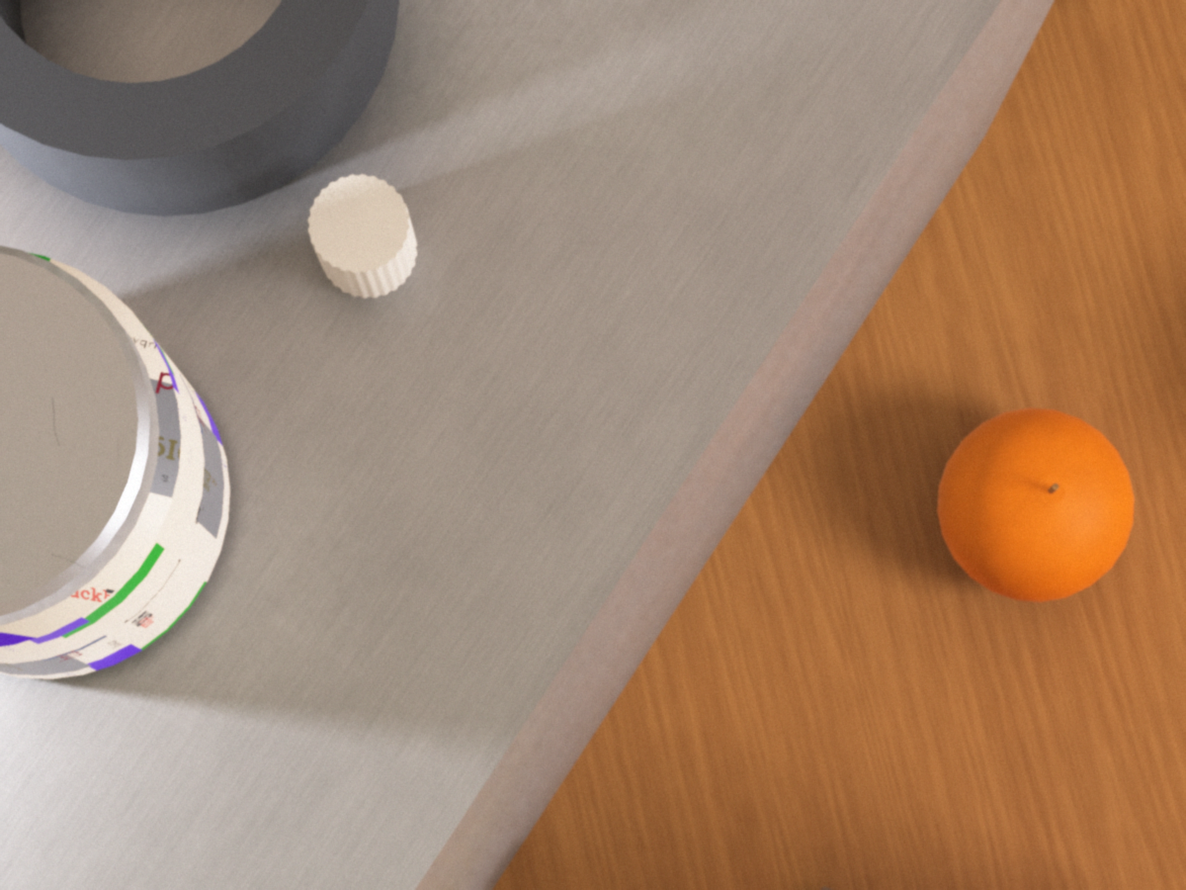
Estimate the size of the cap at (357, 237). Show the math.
Actual span ≈ 2.3 cm
Opposite edges: (314, 249), (410, 223)
Span in the image = √((410 - 314)² + (249 - 223)²) = 99 px
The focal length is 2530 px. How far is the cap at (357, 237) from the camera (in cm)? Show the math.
Distance = focal length · actual span / span in the image = 2530 · 2.3 / 99 = 58.8 cm
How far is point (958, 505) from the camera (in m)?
0.98
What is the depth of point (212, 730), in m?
0.60
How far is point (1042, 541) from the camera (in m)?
0.96
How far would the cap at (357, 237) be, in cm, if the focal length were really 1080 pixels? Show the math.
Distance = focal length · actual span / span in the image = 1080 · 2.3 / 99 = 25.1 cm
